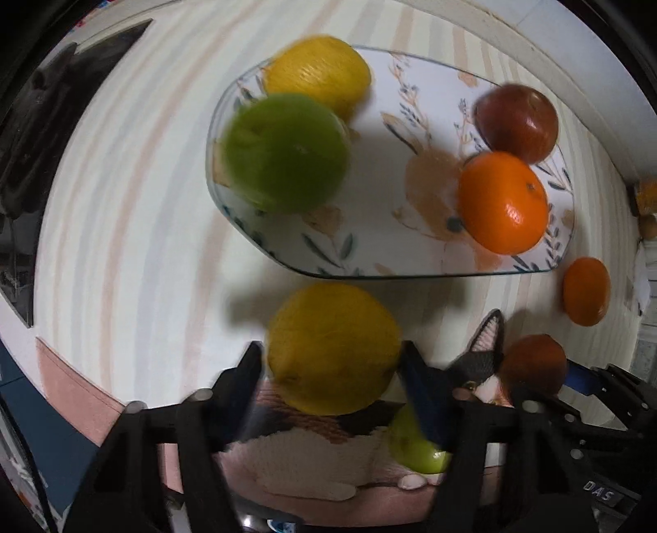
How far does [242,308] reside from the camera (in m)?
0.14

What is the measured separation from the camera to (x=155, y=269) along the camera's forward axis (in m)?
0.14

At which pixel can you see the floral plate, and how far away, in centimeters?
(370,246), 13.2 centimeters

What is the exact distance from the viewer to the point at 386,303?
148mm

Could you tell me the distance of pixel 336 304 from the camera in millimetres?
98

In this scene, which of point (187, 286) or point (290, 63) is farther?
point (187, 286)

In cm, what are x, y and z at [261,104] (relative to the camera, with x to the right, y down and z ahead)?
(-2.6, -6.6, 7.6)

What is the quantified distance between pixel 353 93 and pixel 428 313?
0.438 ft

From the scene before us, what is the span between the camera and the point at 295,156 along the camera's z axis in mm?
81

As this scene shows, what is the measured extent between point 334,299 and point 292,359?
29 mm

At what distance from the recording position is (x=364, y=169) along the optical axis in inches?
5.44

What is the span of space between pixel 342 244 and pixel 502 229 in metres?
0.09

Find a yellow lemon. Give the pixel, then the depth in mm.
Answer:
(334, 349), 88 mm

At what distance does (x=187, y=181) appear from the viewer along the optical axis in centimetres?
13.6

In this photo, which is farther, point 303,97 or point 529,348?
point 529,348

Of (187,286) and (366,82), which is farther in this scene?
(187,286)

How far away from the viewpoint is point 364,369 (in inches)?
3.53

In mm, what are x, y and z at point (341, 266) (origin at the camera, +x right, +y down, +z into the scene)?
(6, -6, 120)

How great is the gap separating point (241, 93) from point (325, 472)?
10.28 inches
